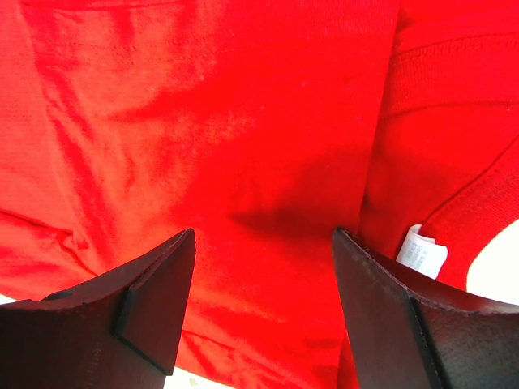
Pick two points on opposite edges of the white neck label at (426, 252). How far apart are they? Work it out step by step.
Actual span: about 1.8 cm
Edges: (404, 241), (444, 261)
Span in the image = sqrt((444 - 404)^2 + (261 - 241)^2) = 45 px
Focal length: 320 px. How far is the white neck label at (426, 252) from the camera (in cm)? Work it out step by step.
Distance from the camera = focal length * actual span / span in the image = 320 * 1.8 / 45 = 12.8 cm
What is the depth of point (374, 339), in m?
0.093
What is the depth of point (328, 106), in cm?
12.6
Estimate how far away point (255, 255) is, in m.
0.170
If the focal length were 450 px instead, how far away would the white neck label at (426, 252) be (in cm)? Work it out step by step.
Distance from the camera = focal length * actual span / span in the image = 450 * 1.8 / 45 = 18.0 cm
